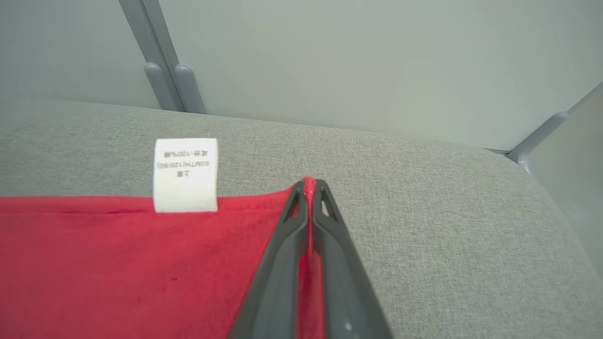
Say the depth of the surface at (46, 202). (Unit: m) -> roughly 0.161 m
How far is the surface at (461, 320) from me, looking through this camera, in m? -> roughly 0.164 m
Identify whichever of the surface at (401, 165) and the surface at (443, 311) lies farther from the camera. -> the surface at (401, 165)
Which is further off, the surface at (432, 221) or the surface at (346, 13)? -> the surface at (346, 13)
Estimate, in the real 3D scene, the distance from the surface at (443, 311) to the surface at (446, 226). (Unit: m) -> roughly 0.075 m
